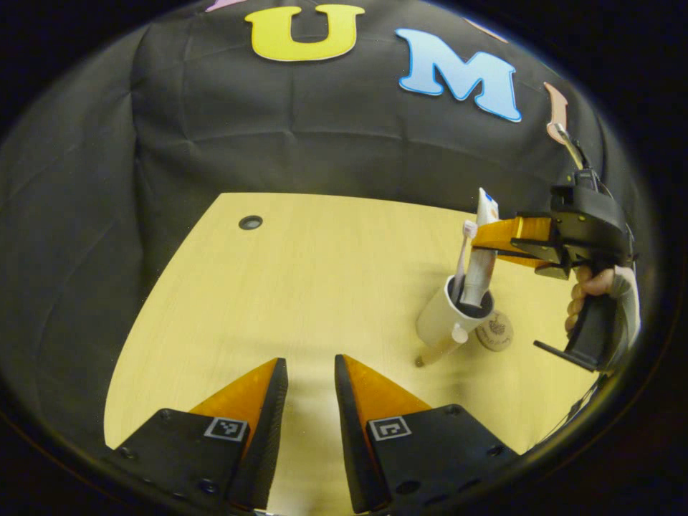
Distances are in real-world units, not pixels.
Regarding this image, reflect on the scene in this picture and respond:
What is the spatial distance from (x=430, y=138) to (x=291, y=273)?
595 millimetres

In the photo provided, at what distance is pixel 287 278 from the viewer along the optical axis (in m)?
0.424

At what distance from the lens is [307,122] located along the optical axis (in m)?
0.542

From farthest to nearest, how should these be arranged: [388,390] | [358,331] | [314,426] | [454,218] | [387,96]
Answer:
[454,218] → [387,96] → [358,331] → [314,426] → [388,390]

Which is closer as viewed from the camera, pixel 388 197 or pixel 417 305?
pixel 417 305

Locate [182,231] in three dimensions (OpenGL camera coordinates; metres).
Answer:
(-0.733, 0.146, -0.844)

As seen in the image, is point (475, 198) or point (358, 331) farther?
point (475, 198)

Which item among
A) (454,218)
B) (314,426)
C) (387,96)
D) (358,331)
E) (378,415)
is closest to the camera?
(378,415)

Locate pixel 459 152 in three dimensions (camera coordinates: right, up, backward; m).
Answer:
(0.388, 0.375, -0.587)

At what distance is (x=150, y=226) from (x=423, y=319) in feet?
3.542

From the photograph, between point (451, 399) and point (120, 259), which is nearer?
point (451, 399)

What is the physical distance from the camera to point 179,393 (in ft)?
0.723

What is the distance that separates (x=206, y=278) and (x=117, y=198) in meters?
0.574

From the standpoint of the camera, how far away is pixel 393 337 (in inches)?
13.90

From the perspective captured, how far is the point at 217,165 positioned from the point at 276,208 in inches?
12.40

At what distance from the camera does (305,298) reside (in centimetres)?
39.4

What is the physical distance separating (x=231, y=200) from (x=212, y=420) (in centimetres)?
69.8

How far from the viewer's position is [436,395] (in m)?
0.278

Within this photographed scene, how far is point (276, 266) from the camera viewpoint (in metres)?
0.444

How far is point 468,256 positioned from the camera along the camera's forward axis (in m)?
0.519

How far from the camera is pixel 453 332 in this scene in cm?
27.3

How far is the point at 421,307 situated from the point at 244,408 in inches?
15.02

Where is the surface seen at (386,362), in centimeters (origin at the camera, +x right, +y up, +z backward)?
(7.3, -18.3, -31.6)
